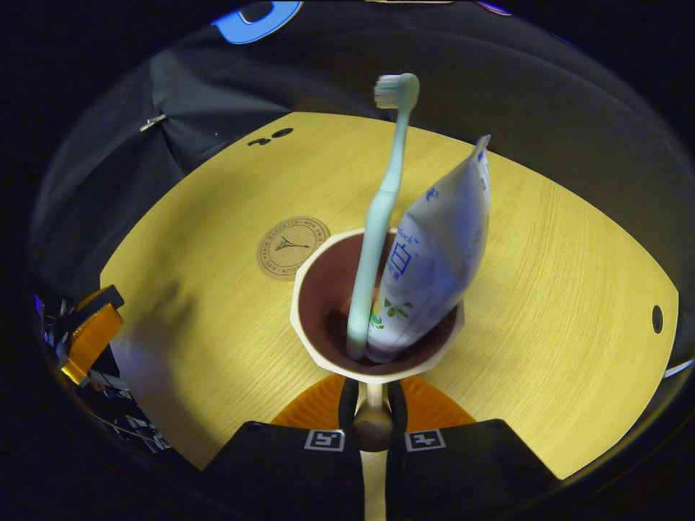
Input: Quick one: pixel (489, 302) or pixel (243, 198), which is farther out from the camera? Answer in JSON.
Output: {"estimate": "pixel (243, 198)"}
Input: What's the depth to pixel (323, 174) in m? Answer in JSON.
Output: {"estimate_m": 0.337}
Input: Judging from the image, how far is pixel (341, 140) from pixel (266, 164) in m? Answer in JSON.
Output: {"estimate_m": 0.157}
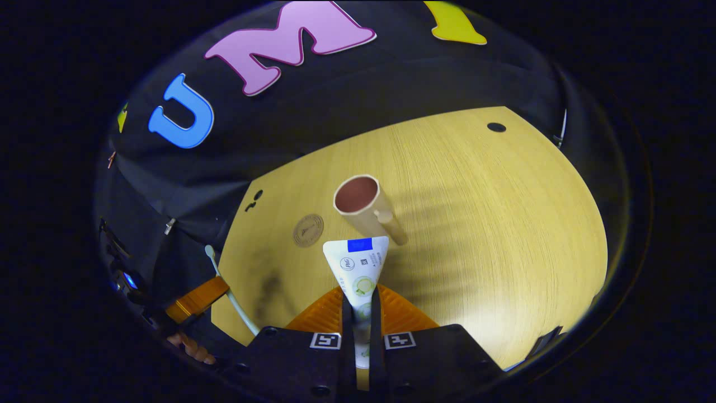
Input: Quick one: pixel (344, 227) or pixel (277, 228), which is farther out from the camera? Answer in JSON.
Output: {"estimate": "pixel (277, 228)"}
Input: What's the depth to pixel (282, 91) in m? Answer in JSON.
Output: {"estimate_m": 0.360}
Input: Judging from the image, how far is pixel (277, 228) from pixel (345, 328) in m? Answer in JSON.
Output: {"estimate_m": 0.456}
